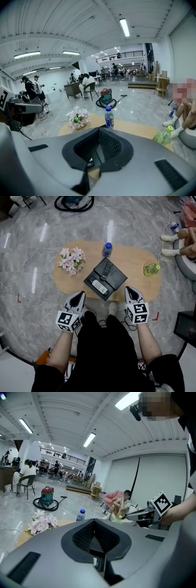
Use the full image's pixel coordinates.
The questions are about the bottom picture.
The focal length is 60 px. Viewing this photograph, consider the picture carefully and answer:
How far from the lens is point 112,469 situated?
340.3 centimetres

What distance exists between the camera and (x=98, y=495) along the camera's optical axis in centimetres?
306.9

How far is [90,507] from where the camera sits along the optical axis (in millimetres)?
1978

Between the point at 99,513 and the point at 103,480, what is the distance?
2.29m

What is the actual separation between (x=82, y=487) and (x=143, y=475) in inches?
136.25

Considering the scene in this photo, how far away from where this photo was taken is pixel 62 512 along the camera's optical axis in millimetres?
1205

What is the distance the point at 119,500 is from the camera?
159.6 cm

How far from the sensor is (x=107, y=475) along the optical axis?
3526mm

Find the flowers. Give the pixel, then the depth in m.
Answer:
(42, 522), 0.202 m

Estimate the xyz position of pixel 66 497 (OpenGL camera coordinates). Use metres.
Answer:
(-1.238, -0.279, -2.074)

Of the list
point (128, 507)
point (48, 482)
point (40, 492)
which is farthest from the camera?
point (48, 482)

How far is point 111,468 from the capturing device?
343.2 centimetres

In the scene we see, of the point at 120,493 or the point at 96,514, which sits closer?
the point at 96,514

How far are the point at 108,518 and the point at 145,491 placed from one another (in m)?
1.57

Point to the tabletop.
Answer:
(24, 538)

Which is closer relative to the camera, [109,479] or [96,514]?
[96,514]

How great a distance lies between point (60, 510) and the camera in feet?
4.04

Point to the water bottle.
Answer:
(81,515)

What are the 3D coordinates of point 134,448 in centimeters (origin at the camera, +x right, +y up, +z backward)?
(153.6, 170.4, -191.5)

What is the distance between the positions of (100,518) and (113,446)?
315.3cm
